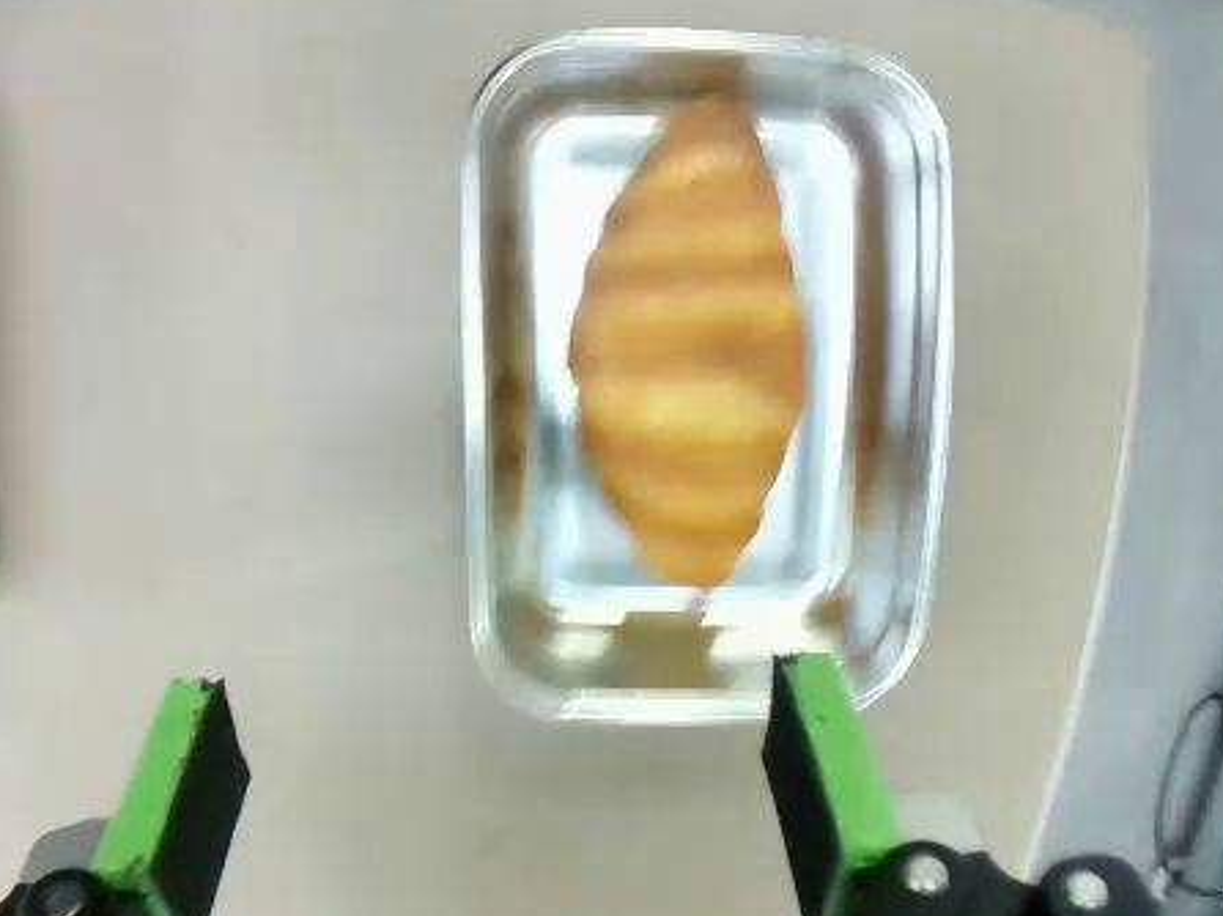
### To pick up the bread, how wide is it across?
a: 222 mm b: 120 mm c: 414 mm d: 64 mm
d: 64 mm

### What does the bread measure lengthwise?
a: 808 mm b: 136 mm c: 445 mm d: 246 mm
b: 136 mm

### What's the as-the-crow-flies distance from the container at (909, 388) to the bread at (689, 346)?
a: 66 mm b: 102 mm c: 157 mm d: 43 mm
a: 66 mm

